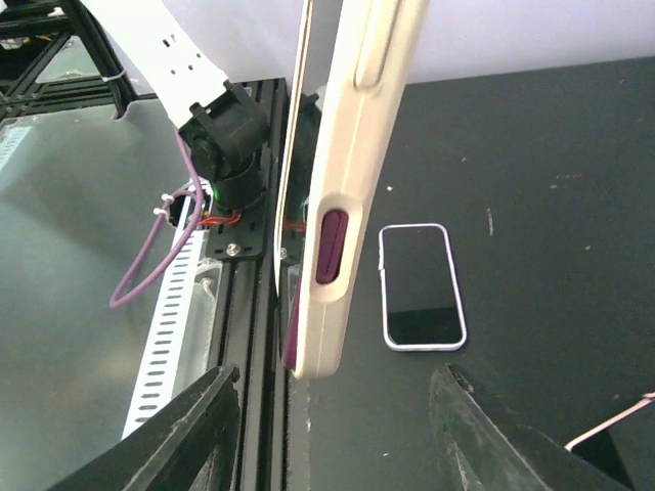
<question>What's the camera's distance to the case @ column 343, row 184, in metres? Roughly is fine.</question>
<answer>0.07 m.</answer>
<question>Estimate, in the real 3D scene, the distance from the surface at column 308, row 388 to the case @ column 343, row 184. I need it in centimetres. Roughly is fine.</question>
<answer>33 cm.</answer>
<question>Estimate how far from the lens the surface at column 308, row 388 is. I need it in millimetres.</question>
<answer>371 mm.</answer>
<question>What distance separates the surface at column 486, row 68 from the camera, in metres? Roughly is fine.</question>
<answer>0.72 m.</answer>
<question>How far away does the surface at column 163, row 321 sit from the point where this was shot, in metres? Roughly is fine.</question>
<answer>0.43 m.</answer>
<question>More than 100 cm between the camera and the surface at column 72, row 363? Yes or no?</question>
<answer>No.</answer>
